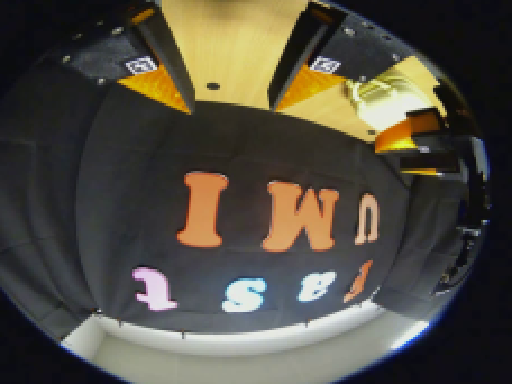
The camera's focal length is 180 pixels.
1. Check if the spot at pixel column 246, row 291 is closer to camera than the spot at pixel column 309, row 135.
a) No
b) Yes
b) Yes
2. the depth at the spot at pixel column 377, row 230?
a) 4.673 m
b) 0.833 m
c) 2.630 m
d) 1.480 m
b) 0.833 m
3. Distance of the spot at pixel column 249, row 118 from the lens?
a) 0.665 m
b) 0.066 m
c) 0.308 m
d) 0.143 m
a) 0.665 m
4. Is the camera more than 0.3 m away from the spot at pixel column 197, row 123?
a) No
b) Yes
b) Yes
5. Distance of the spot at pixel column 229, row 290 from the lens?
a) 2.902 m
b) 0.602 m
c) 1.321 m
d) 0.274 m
b) 0.602 m
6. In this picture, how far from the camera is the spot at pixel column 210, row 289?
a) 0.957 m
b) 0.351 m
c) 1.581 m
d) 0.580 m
d) 0.580 m
